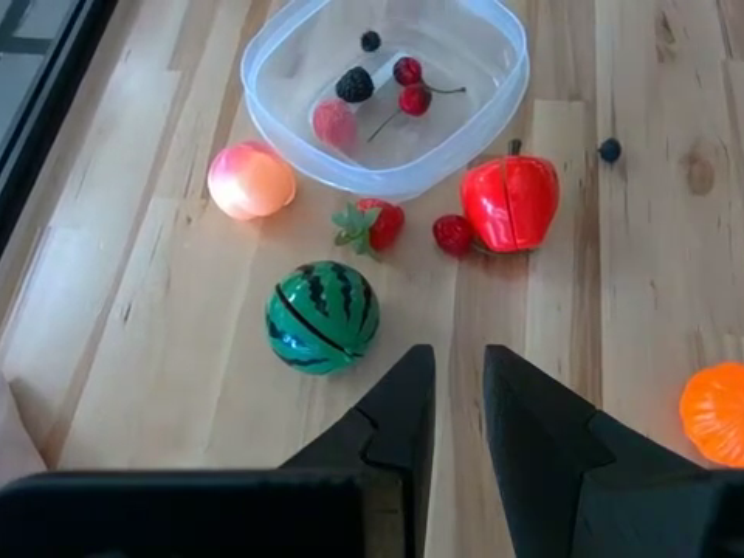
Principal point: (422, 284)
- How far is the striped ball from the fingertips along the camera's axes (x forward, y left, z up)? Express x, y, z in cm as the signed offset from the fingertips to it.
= [14.1, 6.0, 0.3]
